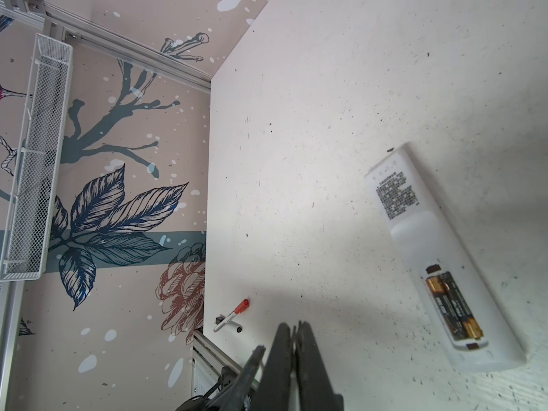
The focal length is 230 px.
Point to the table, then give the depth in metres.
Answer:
[322, 142], 0.328 metres

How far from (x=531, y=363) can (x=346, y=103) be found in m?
0.289

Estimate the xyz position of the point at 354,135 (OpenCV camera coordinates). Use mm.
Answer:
(104, -84, 284)

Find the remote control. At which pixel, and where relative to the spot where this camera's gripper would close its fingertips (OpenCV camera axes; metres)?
(414, 234), offset (0.121, -0.024, 0.105)

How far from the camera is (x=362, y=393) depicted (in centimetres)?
25.4

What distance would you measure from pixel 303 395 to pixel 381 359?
0.234 metres

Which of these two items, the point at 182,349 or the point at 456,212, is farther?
the point at 182,349

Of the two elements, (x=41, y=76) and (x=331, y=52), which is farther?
(x=41, y=76)

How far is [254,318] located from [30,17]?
0.780 meters

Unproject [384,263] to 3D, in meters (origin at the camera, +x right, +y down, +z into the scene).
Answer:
(0.121, 0.059, 0.242)

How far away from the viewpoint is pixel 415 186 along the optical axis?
0.667 feet

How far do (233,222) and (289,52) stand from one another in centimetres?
34.5

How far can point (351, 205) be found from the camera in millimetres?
281

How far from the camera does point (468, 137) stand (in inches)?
7.31

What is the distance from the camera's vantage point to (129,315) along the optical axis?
2.051 feet

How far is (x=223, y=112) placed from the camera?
2.091 ft

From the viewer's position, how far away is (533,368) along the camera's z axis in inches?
5.79

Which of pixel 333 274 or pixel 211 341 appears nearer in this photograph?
pixel 333 274

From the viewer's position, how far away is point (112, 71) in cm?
65.3
